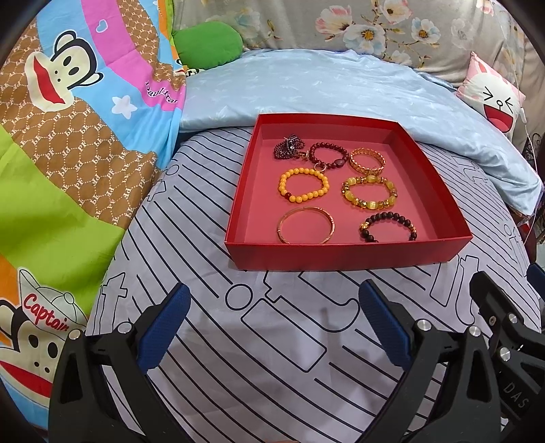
Estimate the true distance between the shallow red tray near [340, 261] and the surface at [208, 348]. Report lengths in centimeters. Tell me briefly.
Answer:
Around 13.9 cm, point to point.
does the surface at [208, 348] sit closer to the lens than the folded light-blue quilt near [324, 85] does
Answer:
Yes.
Estimate the camera's range to the shallow red tray near [340, 261]. Report lengths in centimeters. Answer in a sentence.
Answer:
I'd estimate 17.2 cm.
what is distance of the surface at [310, 256] to the camera
Report lengths in centimeters. Tell me briefly.
Answer:
Roughly 16.7 cm.
